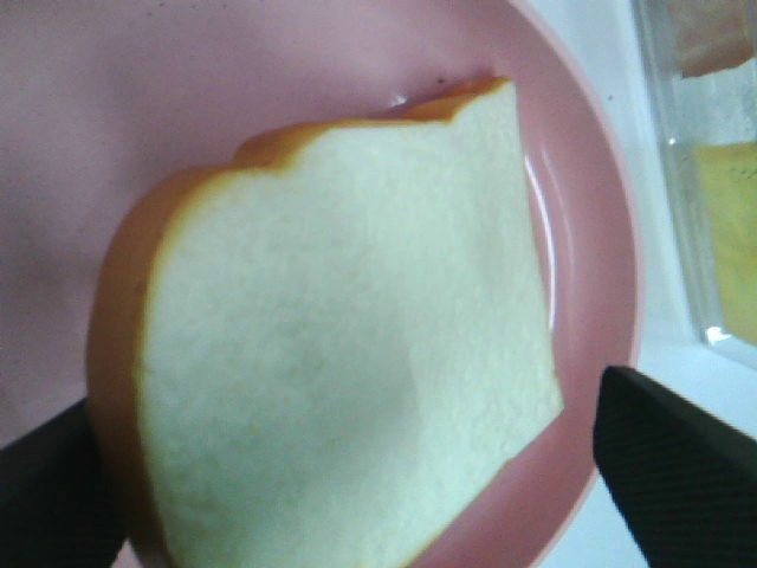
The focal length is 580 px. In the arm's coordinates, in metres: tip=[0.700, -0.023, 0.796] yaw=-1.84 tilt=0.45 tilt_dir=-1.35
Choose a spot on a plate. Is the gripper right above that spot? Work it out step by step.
Plate: pixel (122, 94)
Spot straight below the gripper: (296, 336)
Gap right in the picture ≈ -0.044 m
Gap up in the picture ≈ 0.067 m
Picture right, in the arm's axes = (cos(yaw), sin(yaw)) = (cos(-1.84), sin(-1.84)) = (-0.266, -0.964)
Picture up, in the arm's axes = (-sin(yaw), cos(yaw)) = (0.964, -0.266)
Move = gap right × picture right + gap up × picture up = -0.044 × (-0.266, -0.964) + 0.067 × (0.964, -0.266) = (0.076, 0.025) m
New position = tip + move = (0.700, -0.023) + (0.076, 0.025) = (0.776, 0.002) m
Distance to move = √(0.076² + 0.025²) = 0.080 m
Lined up (within 0.02 m)? 0.080 ≥ 0.02, so no
